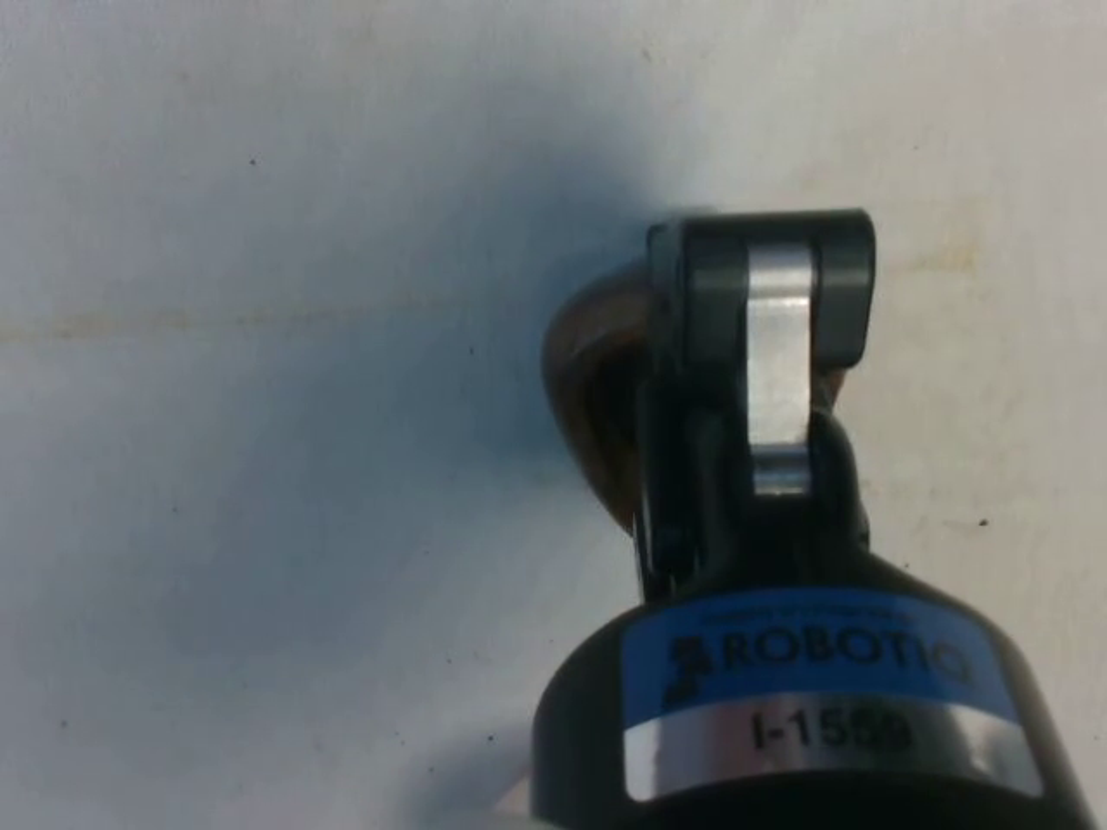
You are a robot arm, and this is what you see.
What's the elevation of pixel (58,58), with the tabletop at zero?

Its height is 0.0 centimeters.

